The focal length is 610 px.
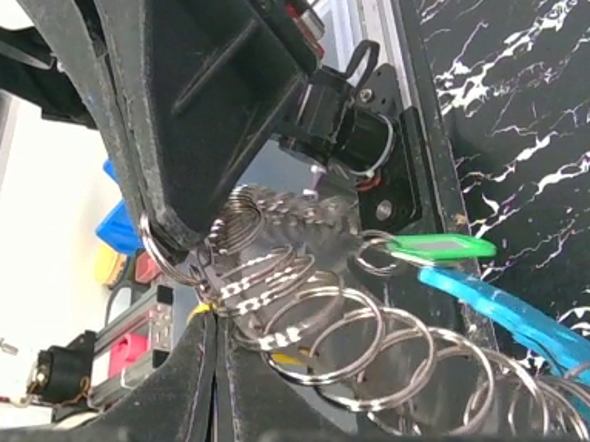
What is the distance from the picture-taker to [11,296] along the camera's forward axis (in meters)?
2.29

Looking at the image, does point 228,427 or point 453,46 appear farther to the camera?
point 453,46

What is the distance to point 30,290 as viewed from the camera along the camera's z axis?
92.83 inches

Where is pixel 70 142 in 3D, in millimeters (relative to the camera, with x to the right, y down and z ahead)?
(-1046, -366, 2722)

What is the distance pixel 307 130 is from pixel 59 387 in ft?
2.55

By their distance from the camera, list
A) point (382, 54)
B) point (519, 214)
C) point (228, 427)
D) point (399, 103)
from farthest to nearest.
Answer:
1. point (382, 54)
2. point (399, 103)
3. point (519, 214)
4. point (228, 427)

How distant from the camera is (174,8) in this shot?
0.17 meters

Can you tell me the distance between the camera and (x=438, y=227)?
1.826 ft

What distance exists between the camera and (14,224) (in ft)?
7.93

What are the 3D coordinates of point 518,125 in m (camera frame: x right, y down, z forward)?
(0.181, -0.078, 0.520)

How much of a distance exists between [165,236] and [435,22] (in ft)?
1.87

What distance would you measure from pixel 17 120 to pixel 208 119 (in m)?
2.77

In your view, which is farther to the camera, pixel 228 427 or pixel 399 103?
pixel 399 103

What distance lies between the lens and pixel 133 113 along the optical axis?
14.5cm

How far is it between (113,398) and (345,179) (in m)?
0.60

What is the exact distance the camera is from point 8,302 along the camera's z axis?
7.462ft

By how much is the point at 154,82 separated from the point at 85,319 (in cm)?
251.1

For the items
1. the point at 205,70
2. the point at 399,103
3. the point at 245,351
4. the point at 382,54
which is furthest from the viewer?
the point at 382,54

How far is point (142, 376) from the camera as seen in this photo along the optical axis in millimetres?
910

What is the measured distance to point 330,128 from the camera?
566 mm

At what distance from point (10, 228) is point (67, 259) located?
0.27 m

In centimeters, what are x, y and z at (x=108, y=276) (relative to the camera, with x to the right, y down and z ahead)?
(-79.0, 23.5, 248.4)

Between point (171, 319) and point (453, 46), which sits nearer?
point (453, 46)
